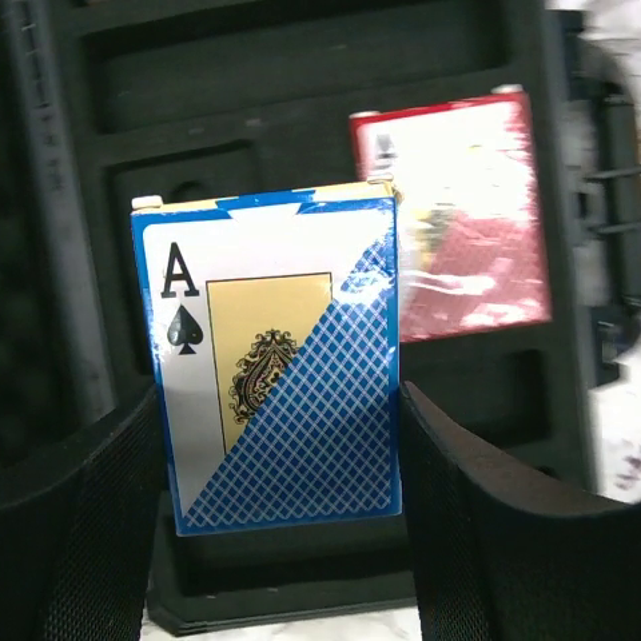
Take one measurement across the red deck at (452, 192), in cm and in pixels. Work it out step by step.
True size ≈ 9.0 cm
Edge pixels: (437, 106), (476, 331)
Size in pixels = √((476 − 437)² + (331 − 106)²) = 228 px
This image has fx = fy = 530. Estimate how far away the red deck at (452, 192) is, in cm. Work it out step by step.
Depth = focal length × true size / size in pixels = 530 × 9.0 / 228 = 20.9 cm
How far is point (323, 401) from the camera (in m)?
0.137
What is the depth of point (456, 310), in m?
0.210
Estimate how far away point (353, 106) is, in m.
0.210
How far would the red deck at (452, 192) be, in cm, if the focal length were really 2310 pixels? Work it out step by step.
Depth = focal length × true size / size in pixels = 2310 × 9.0 / 228 = 91.2 cm
